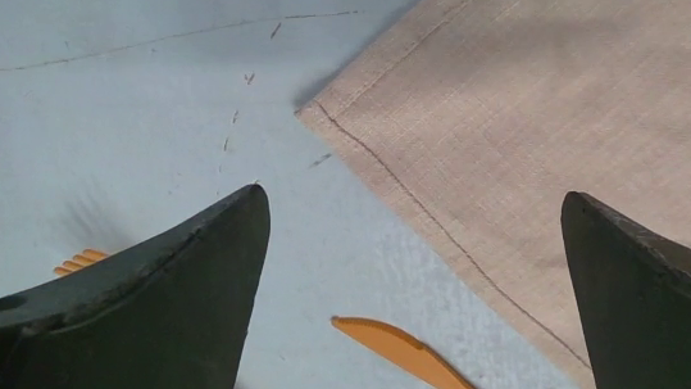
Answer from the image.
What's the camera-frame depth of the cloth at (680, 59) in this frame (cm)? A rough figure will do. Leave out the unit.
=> 18
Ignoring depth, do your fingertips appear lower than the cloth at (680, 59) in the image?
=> yes
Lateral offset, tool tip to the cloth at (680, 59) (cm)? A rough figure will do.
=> right by 9
